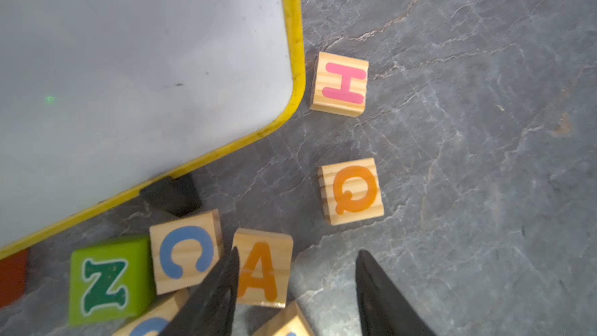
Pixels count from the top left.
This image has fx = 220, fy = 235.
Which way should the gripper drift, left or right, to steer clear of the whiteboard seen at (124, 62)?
right
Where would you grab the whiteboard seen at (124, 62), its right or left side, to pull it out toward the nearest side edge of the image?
left
